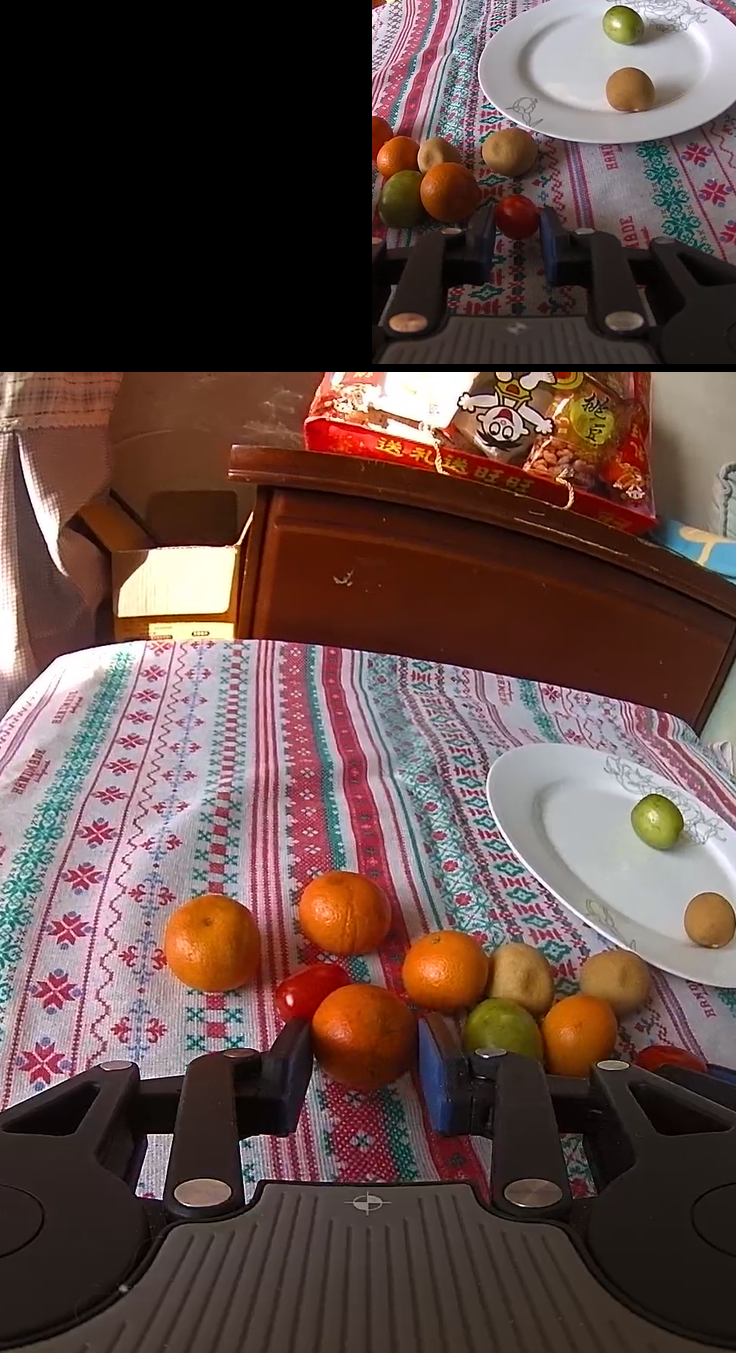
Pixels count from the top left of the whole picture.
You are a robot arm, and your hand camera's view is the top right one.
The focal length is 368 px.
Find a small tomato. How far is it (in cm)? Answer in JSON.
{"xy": [516, 216], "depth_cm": 13.8}
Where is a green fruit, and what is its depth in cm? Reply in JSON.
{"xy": [622, 24], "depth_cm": 26.4}
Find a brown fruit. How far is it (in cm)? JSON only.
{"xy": [629, 89], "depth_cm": 20.6}
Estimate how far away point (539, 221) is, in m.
0.139
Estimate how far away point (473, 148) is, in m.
0.237
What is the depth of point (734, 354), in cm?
4.2
